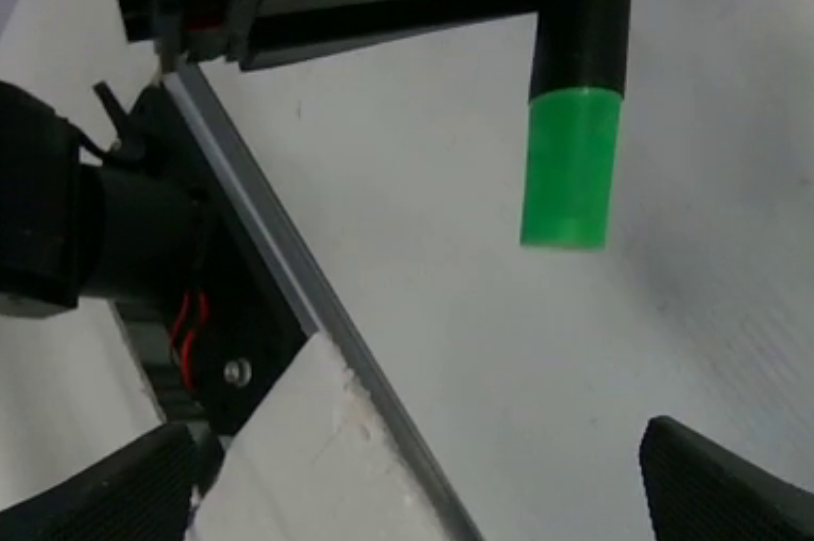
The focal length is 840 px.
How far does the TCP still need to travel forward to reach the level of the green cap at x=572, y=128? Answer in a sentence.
Projected onto the approach axis, the distance from the fingertips to the green cap at x=572, y=128 comes to 6.2 cm.
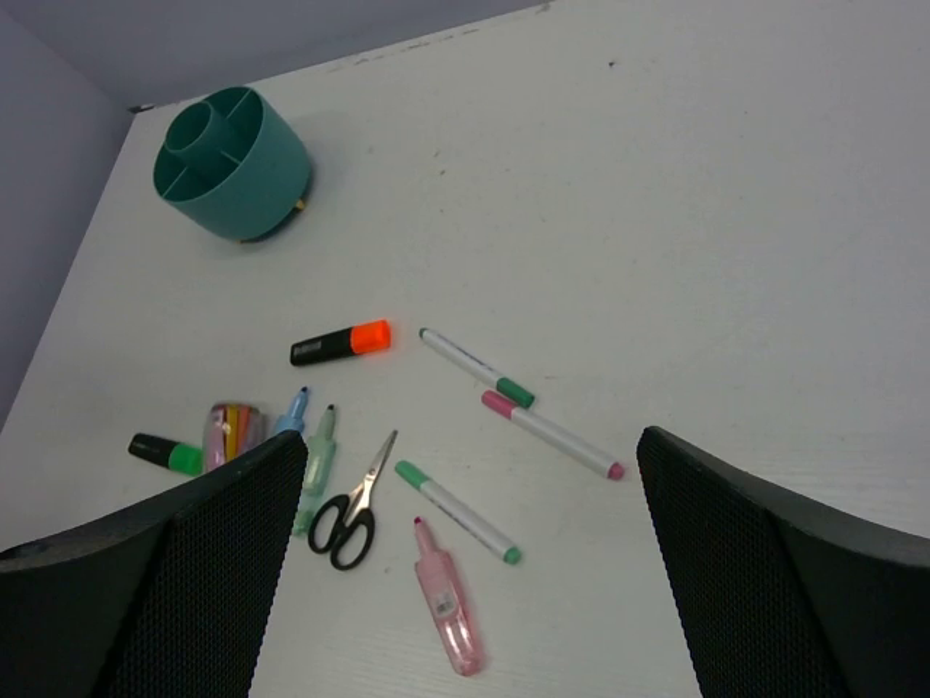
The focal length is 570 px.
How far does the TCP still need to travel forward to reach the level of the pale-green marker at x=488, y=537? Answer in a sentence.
Projected onto the approach axis, the distance from the fingertips to the pale-green marker at x=488, y=537 comes to 8.2 cm.
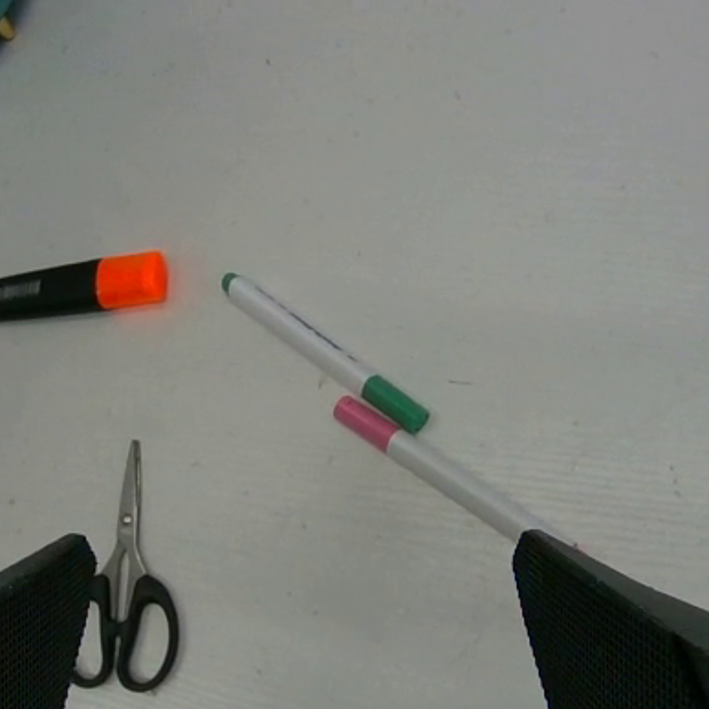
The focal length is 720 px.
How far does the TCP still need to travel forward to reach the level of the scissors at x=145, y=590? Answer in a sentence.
Projected onto the approach axis, the distance from the fingertips to the scissors at x=145, y=590 comes to 8.1 cm.
